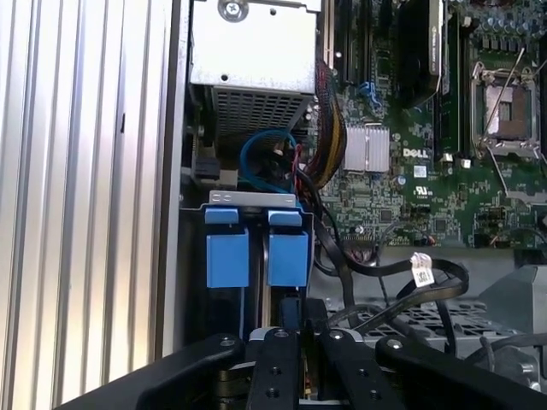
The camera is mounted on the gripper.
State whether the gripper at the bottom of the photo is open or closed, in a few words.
It looks nearly closed.
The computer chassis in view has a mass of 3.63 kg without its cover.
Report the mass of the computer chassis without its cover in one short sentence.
The chassis has a mass of 3.63 kg without its cover.
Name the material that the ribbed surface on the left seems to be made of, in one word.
Metal
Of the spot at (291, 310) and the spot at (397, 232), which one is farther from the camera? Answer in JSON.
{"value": "spot at (397, 232)"}
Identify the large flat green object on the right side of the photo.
It is a computer motherboard.
